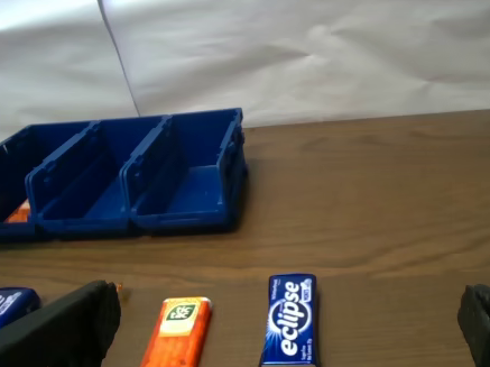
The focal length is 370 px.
nearest fingertip candidate the blue box @ (156, 192) vs the blue pack @ (290, 335): The blue pack.
hand-cam up/down offset from the gripper axis to the orange box @ (176, 342): 6.3 inches down.
the orange box @ (176, 342) left-right relation to gripper: Left.
distance from camera to the orange box @ (176, 342): 10.4 inches.
